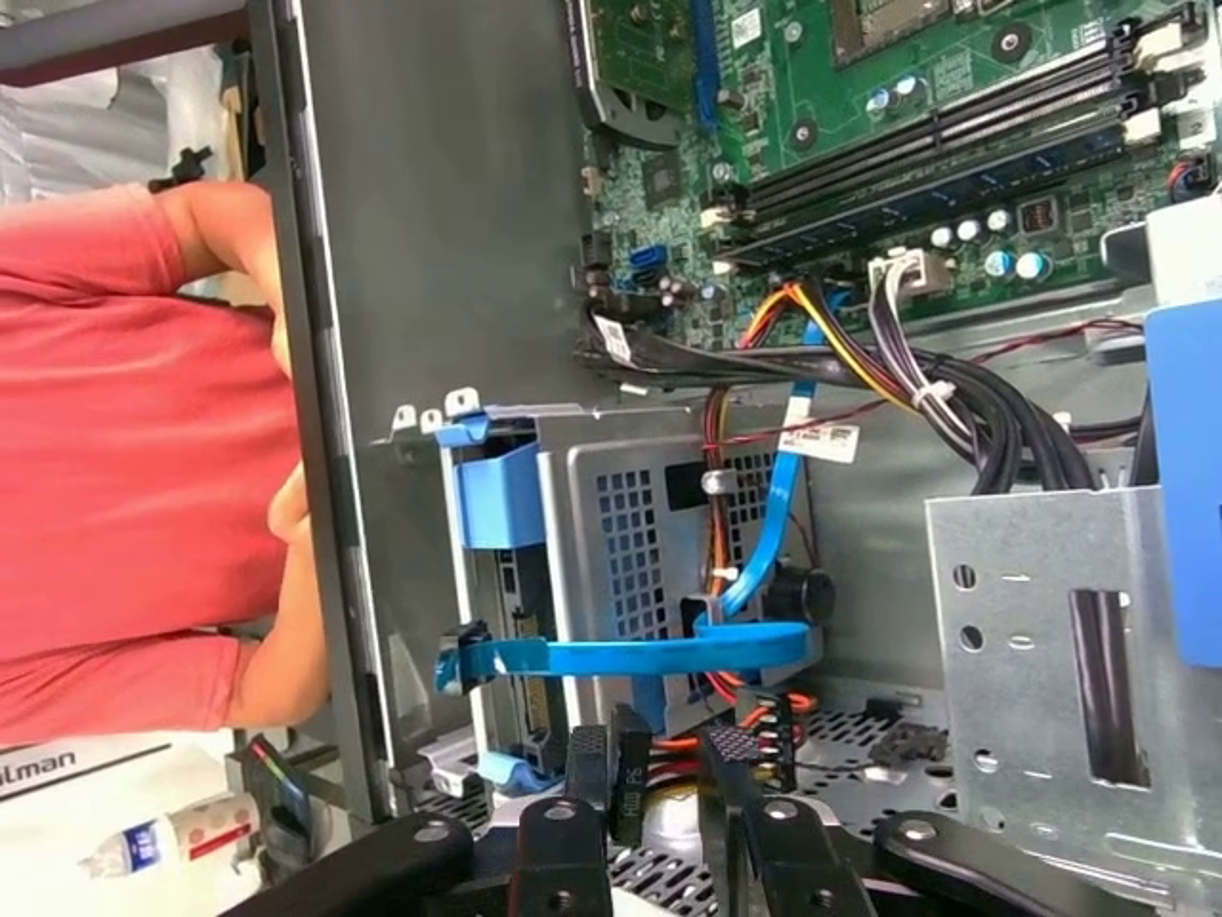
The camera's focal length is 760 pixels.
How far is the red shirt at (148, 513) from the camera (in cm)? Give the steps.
True span ~ 49.8 cm
Opposite edges: (148, 195), (148, 728)
Apparent span = 728 - 195 = 533 px
Distance from the camera = focal length * true span / apparent span = 760 * 49.8 / 533 = 71.0 cm
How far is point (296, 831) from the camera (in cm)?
103.9
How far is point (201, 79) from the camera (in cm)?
214.4
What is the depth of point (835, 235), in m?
0.27
